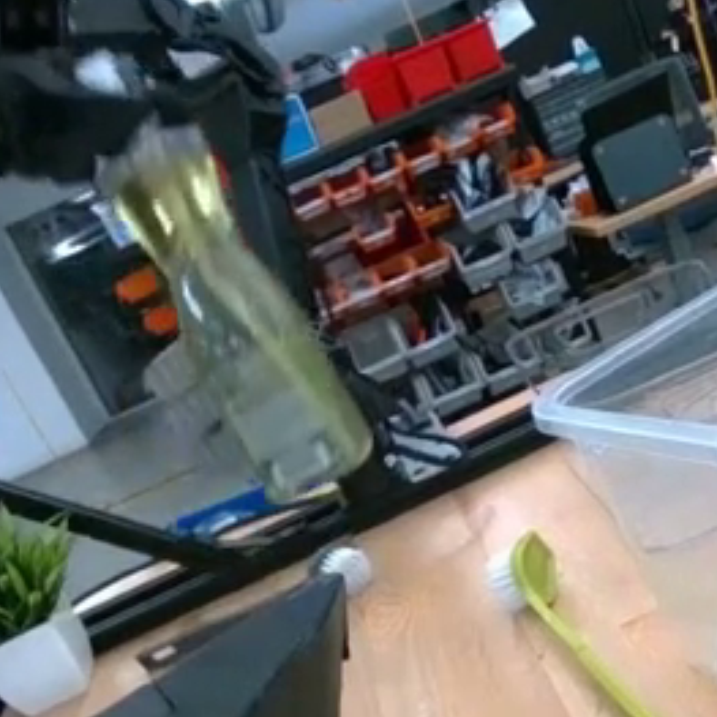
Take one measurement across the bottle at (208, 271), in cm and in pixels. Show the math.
Actual size ≈ 19.9 cm
Edge pixels: (134, 142), (328, 480)
Size in the image = √((328 - 134)² + (480 - 142)²) = 390 px
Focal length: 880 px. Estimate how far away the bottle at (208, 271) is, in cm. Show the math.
Distance = focal length × actual size / size in the image = 880 × 19.9 / 390 = 44.9 cm
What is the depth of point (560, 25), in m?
5.08
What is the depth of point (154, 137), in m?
0.45
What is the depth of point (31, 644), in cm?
67.0
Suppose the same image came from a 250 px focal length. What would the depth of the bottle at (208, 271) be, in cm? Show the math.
Distance = focal length × actual size / size in the image = 250 × 19.9 / 390 = 12.8 cm
